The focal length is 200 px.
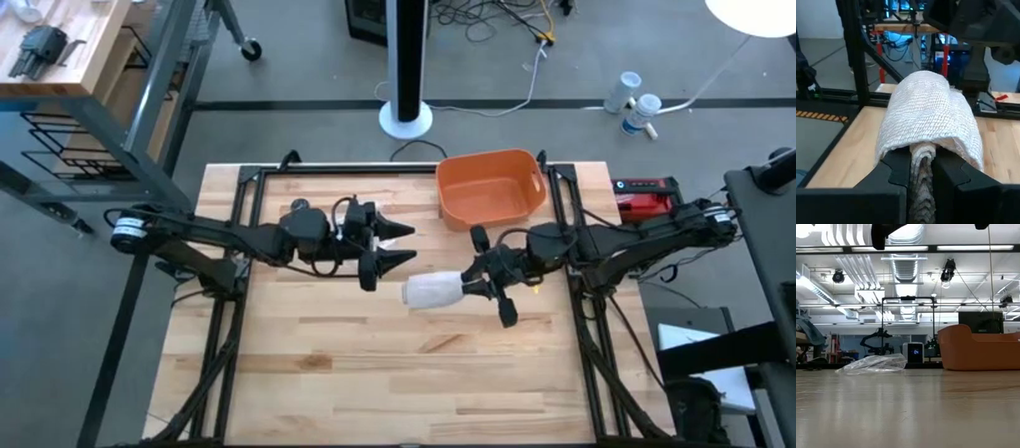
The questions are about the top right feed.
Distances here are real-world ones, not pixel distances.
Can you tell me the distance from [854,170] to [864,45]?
371mm

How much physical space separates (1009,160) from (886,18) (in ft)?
7.205

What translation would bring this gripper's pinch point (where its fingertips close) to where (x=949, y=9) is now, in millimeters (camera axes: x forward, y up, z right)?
(91, 120, 34)

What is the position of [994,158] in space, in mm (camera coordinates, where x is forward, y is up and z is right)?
(510, -116, 215)

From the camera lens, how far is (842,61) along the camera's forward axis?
11.466 feet

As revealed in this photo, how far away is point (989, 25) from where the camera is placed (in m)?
0.174

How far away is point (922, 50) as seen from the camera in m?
2.474

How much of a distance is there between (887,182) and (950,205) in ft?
0.070

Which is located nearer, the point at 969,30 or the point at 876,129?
the point at 969,30

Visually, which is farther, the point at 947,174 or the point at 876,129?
the point at 876,129

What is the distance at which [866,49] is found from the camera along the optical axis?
62.2 centimetres

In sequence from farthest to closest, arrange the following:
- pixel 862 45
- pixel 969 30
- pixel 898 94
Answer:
pixel 862 45
pixel 969 30
pixel 898 94

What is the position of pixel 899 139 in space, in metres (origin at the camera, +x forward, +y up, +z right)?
(0.091, -0.012, -0.004)

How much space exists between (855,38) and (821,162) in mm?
370

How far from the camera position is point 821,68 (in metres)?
3.260

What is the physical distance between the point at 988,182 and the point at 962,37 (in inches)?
6.33

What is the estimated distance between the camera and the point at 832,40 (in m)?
4.715

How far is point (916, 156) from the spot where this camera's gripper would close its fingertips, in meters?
0.026

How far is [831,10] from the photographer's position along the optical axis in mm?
4250

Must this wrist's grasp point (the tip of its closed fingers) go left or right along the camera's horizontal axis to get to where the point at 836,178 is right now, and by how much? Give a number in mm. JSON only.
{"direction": "left", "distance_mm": 175}

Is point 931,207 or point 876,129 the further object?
point 876,129

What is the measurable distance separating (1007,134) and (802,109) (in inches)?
85.06

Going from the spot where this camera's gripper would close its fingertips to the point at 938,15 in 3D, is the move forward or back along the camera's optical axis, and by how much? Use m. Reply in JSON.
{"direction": "forward", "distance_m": 0.097}

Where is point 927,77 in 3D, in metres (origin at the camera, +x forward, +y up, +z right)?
(0.136, 0.023, 0.013)

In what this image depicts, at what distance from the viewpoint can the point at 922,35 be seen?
6.925 ft

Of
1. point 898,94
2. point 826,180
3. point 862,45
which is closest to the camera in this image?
point 898,94

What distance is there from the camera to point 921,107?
0.108m
